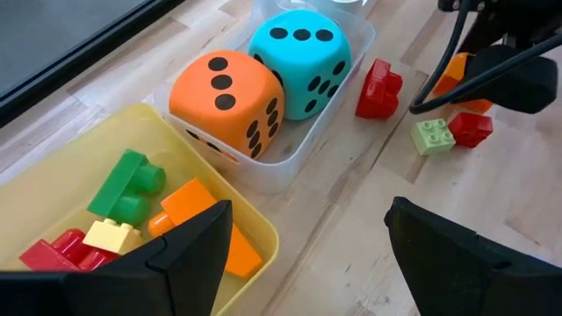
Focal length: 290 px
**Which way and how far, horizontally and vertically, to line the fingers up with the larger red block at x=65, y=255?
a. right 0.182 meters and down 0.091 meters
b. left 0.182 meters and up 0.091 meters
c. left 0.182 meters and down 0.091 meters
d. right 0.182 meters and up 0.091 meters**
c

**How far forward along the tool axis does the orange block at x=191, y=198 sit relative to the gripper's fingertips?
a. 0.056 meters
b. 0.120 meters**
b

**Which side would I find the orange block at x=191, y=198 on relative to my fingers, left or right?
a. right
b. left**
b

**Tell me whether the light green block at x=432, y=136 is left or right of the end effector.
a. right
b. left**
a

